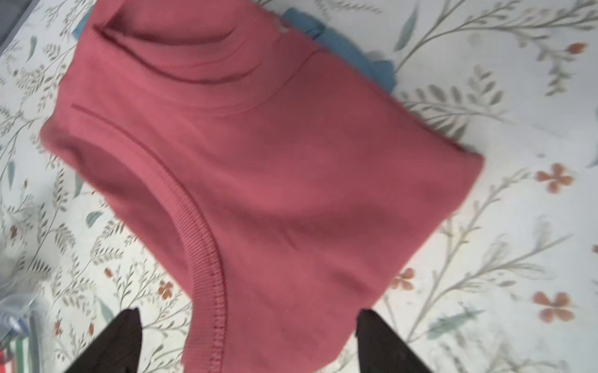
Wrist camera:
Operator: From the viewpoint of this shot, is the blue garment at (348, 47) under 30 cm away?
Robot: Yes
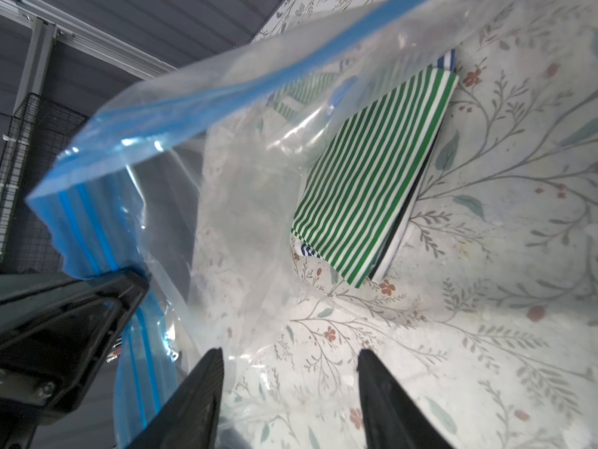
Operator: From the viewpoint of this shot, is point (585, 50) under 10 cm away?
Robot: No
